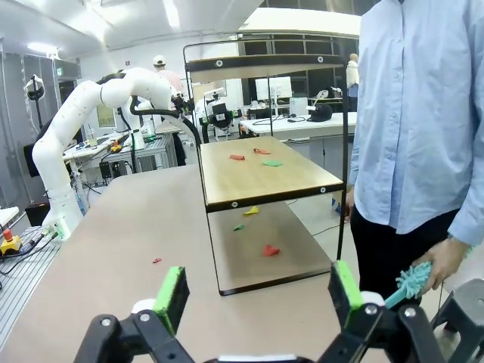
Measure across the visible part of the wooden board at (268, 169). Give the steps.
Physical span ≈ 20.0 cm
Endpoints: (203, 178), (315, 163)
Apparent span = √((315 − 203)² + (178 − 163)²) = 113 px
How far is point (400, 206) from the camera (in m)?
0.548
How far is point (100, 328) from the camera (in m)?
0.086
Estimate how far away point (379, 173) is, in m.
0.578
